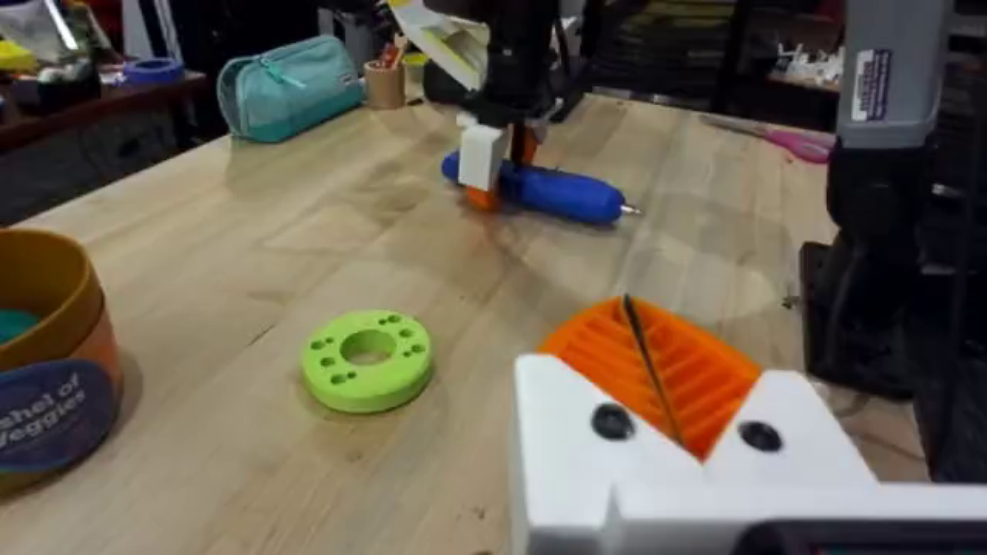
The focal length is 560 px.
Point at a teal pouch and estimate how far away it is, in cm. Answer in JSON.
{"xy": [289, 87], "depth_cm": 72.9}
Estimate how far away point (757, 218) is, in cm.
62.3
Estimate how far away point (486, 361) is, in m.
0.415
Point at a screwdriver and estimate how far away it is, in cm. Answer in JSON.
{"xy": [566, 195], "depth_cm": 57.4}
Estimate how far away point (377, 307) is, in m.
0.462
